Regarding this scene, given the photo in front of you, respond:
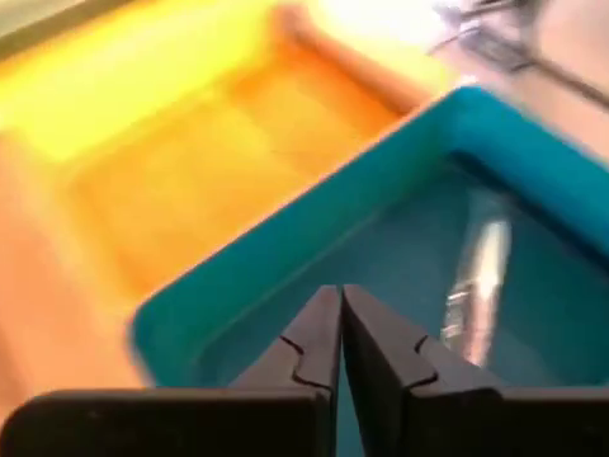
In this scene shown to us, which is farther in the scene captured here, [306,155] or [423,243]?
[306,155]

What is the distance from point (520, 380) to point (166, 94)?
0.325 meters

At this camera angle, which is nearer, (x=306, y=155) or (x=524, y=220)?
(x=524, y=220)

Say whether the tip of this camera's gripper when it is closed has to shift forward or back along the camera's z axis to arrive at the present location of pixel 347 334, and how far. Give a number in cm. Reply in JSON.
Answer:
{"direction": "back", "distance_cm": 2.0}

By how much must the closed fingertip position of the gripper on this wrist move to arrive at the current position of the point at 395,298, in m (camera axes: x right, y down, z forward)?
(0.045, 0.025, 0.146)

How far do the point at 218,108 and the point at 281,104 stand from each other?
53 mm

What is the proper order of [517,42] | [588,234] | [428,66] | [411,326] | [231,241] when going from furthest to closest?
[517,42] → [428,66] → [588,234] → [231,241] → [411,326]

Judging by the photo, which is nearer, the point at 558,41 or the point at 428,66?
the point at 428,66

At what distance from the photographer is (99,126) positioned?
0.318m

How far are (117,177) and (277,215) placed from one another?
0.171 m

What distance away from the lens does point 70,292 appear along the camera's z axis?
0.891ft

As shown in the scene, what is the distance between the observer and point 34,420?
0.035 meters

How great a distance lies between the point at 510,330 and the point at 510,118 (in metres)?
0.128

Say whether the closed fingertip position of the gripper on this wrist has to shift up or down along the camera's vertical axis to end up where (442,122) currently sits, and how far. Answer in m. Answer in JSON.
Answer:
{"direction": "up", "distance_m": 0.087}

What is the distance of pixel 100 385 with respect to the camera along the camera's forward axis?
0.240m

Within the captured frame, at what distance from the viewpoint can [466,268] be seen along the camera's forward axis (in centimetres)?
26.0

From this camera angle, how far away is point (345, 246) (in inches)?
10.82

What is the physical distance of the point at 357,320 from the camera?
0.083 m

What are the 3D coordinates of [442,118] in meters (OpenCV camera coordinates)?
(0.088, -0.070, 0.263)

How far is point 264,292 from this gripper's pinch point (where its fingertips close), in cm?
15.2

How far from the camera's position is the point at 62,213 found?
305mm

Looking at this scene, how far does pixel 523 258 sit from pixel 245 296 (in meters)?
0.177

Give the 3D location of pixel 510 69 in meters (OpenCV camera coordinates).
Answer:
(0.784, -0.605, 1.551)

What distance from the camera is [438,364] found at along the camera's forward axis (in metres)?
0.063

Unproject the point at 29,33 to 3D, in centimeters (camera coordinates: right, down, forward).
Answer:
(-27.2, -19.3, 40.5)

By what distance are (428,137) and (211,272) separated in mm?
162

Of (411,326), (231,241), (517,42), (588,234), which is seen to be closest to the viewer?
(411,326)
